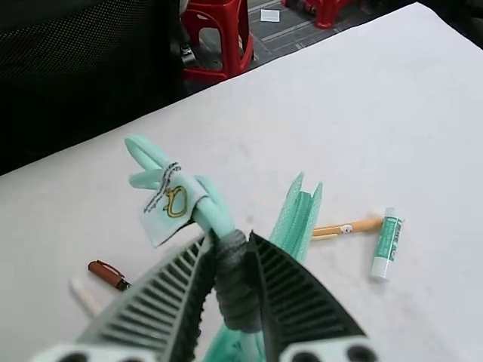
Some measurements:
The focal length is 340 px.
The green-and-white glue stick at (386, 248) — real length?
Approx. 7.6 centimetres
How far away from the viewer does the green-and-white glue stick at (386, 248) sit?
Approx. 37.8 centimetres
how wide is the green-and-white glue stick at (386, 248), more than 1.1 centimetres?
Yep
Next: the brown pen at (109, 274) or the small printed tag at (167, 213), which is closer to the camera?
The small printed tag
